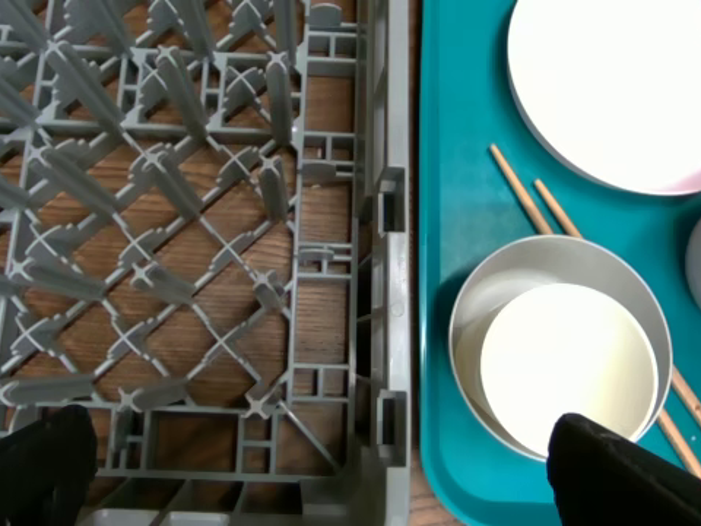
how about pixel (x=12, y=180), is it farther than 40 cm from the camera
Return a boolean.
false
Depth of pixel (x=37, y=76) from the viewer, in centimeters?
28.7 cm
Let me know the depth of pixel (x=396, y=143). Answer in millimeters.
211 mm
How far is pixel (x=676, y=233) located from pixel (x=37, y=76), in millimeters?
427 mm
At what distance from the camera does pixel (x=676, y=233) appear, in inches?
12.8 in
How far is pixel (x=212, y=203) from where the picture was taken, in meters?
0.298 m
